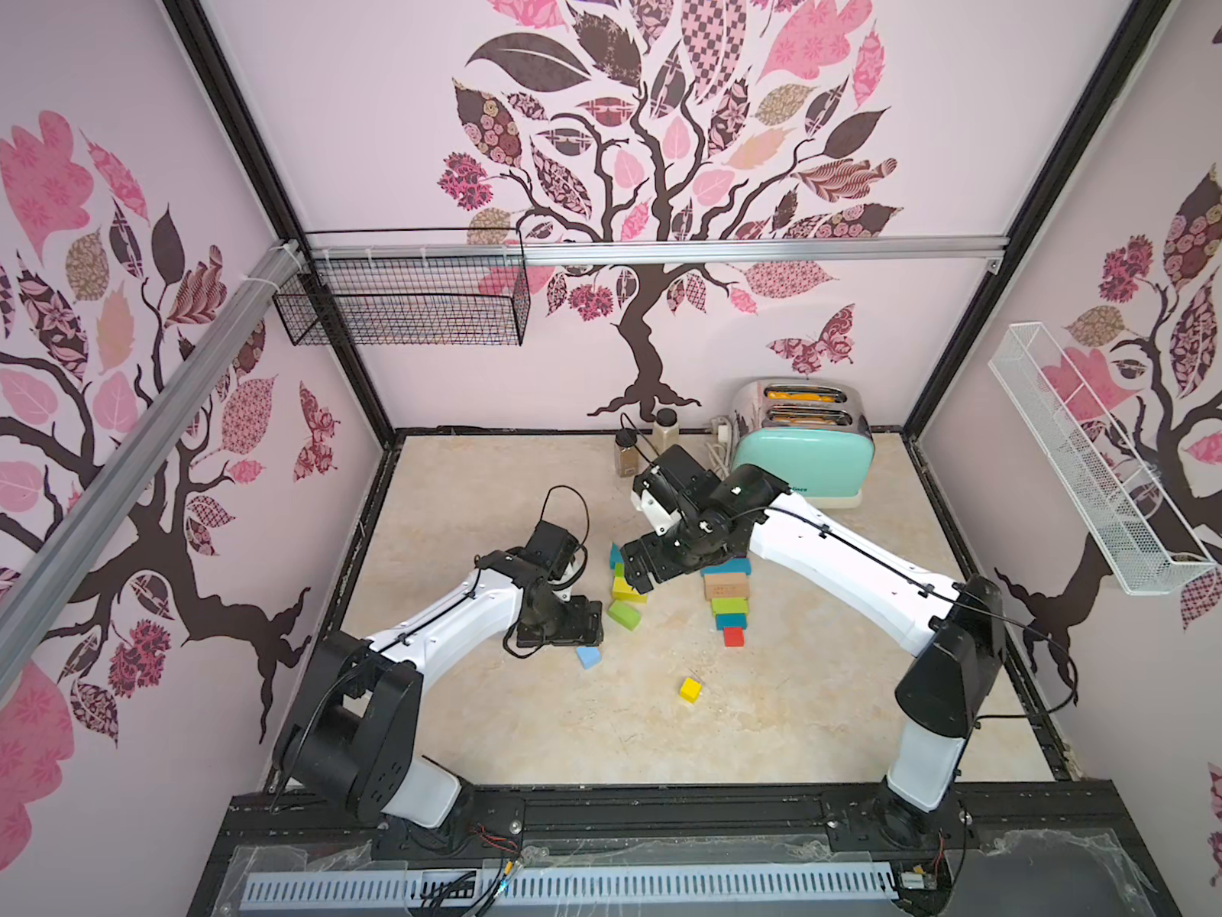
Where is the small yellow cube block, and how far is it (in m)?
(692, 690), 0.857 m
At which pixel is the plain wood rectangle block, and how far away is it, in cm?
(713, 582), 99.0 cm
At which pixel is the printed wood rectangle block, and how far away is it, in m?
(713, 589), 0.978 m
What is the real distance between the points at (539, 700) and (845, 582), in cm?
55.4
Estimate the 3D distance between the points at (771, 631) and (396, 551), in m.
0.695
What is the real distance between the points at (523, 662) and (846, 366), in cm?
86.5
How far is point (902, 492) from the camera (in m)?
1.136
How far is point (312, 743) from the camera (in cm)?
45.9
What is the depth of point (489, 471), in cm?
118.7
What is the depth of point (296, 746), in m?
0.460
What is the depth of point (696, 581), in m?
0.999
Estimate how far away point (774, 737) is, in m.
0.833
